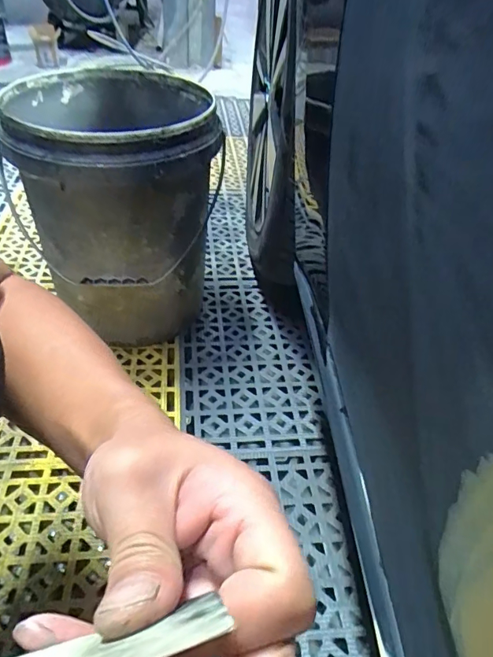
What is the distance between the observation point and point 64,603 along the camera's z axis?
0.496 metres

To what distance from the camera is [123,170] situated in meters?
0.548

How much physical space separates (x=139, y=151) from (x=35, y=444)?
1.348ft

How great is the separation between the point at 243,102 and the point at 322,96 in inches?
42.68

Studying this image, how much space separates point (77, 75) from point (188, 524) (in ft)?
2.454

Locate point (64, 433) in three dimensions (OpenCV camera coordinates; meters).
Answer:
(-0.109, 0.063, 0.275)

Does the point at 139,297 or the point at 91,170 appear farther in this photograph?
the point at 139,297

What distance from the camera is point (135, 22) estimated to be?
79.44 inches

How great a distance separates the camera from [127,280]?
2.169ft

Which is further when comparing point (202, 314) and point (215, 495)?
point (202, 314)

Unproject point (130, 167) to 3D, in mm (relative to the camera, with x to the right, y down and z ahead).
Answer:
(-139, -191, 553)

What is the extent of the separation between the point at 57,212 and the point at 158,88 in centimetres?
26.8

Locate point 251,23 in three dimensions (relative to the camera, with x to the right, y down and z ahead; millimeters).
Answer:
(24, -1481, 2270)

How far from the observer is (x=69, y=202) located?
1.939 ft

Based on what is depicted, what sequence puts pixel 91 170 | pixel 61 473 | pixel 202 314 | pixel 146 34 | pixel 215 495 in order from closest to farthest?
pixel 215 495 < pixel 91 170 < pixel 61 473 < pixel 202 314 < pixel 146 34

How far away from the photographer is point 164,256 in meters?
0.682

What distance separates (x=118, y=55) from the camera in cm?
169.5

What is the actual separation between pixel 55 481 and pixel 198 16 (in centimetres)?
160.9

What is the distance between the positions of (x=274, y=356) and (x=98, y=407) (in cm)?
55.2

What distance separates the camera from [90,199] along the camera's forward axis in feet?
1.869

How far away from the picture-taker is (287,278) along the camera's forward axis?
0.790 metres

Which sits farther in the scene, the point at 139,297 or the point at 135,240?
the point at 139,297

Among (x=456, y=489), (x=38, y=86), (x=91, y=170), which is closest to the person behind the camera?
(x=456, y=489)
